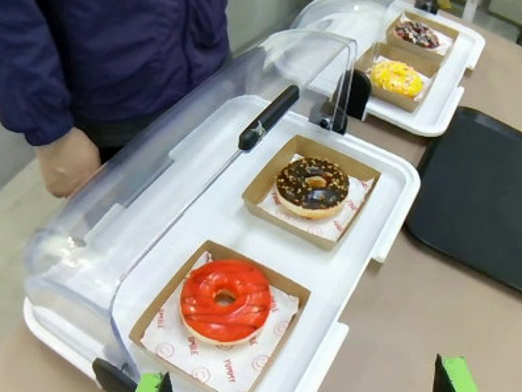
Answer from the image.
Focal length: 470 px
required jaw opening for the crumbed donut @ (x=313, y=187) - 8.8 cm
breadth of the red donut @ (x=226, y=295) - 9.0 cm
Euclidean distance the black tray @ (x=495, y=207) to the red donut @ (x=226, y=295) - 40.9 cm
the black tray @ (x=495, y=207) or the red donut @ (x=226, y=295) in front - the red donut
